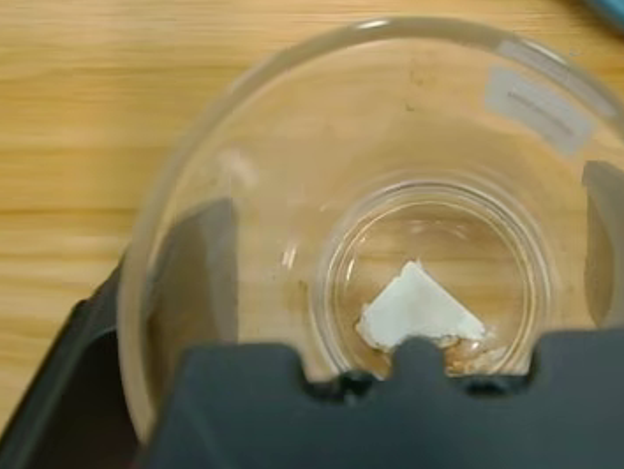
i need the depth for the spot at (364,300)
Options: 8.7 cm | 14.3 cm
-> 14.3 cm
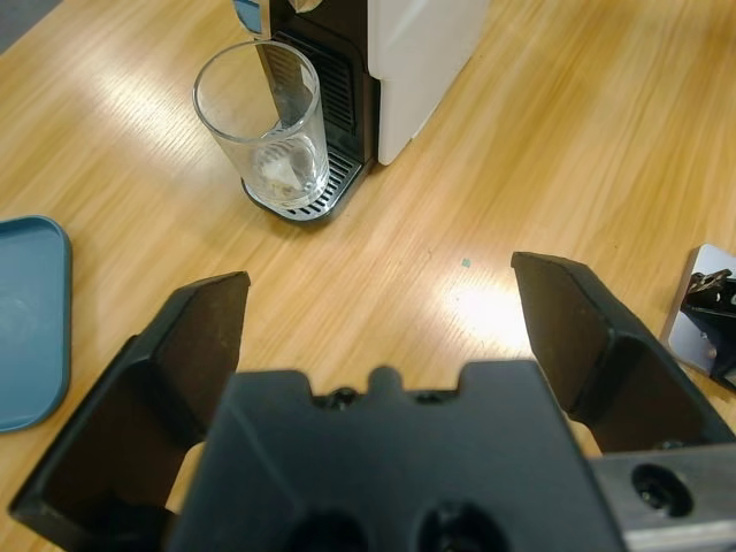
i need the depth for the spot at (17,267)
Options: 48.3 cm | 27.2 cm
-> 27.2 cm
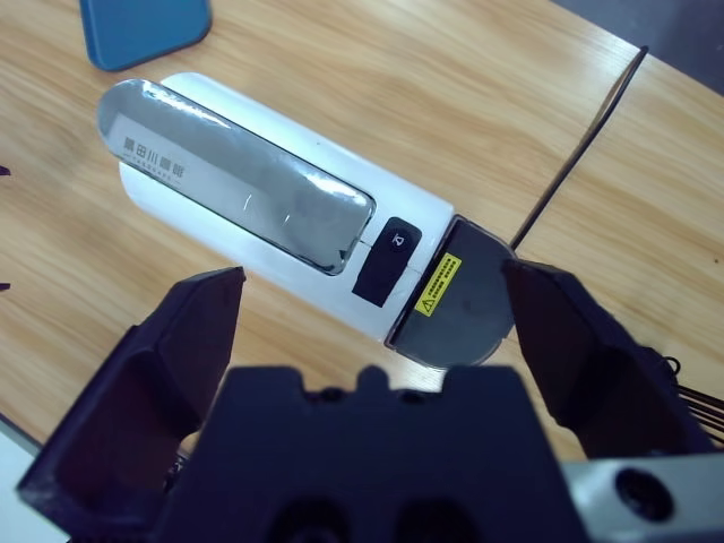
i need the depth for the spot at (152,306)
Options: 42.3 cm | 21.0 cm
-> 42.3 cm
